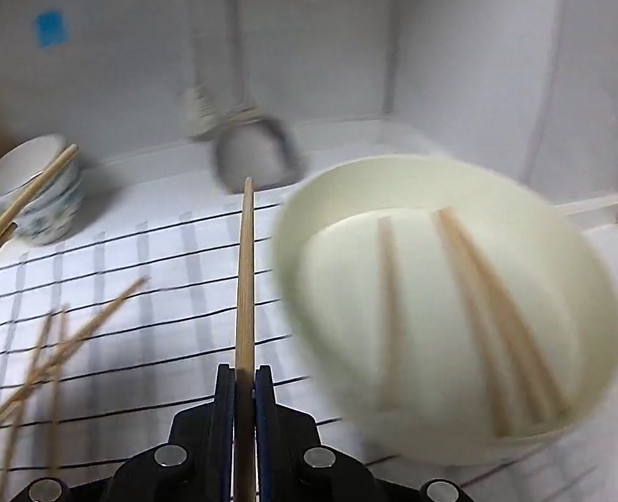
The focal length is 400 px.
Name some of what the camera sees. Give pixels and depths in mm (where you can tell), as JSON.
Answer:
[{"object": "bowl", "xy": [303, 217], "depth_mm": 340}, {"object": "chopstick", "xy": [244, 274]}]

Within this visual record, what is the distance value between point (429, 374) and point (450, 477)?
7.5 cm

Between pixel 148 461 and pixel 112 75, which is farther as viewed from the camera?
pixel 112 75

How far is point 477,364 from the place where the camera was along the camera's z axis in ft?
0.880

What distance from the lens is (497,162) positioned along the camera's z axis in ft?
1.290

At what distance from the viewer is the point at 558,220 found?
12.84 inches

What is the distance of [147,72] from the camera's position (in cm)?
41.6

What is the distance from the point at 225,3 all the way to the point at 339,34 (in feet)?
0.515

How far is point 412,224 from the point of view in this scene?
1.274 ft

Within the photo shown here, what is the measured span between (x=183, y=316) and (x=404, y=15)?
0.473m

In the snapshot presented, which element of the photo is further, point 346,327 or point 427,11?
point 427,11

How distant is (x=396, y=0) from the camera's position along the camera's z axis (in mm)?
461

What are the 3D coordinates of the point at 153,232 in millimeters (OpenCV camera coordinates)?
(-157, -21, 381)

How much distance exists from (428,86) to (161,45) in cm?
33.3

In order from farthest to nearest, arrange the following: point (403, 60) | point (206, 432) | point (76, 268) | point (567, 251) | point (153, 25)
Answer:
point (403, 60) > point (153, 25) > point (76, 268) > point (567, 251) > point (206, 432)

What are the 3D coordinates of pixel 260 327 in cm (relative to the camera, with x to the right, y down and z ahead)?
(-3.9, 6.1, 31.4)

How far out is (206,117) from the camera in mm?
462

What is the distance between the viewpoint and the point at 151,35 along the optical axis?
1.273 feet
